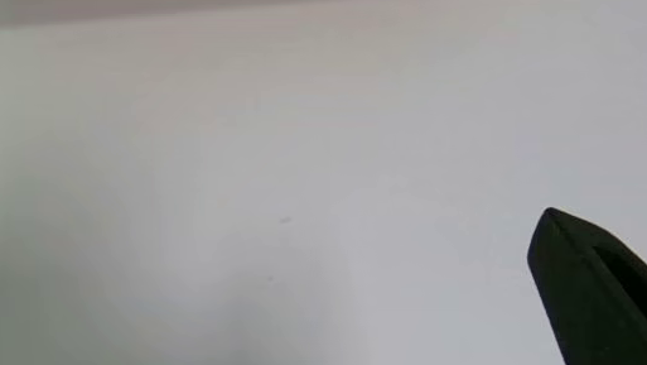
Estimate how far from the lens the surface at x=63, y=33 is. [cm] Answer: 30.7 centimetres
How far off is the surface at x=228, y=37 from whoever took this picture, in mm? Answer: 311 millimetres
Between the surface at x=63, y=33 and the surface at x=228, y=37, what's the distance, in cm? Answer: 6.3 centimetres
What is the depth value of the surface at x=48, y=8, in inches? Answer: 12.2 inches
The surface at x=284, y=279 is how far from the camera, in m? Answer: 0.274 metres
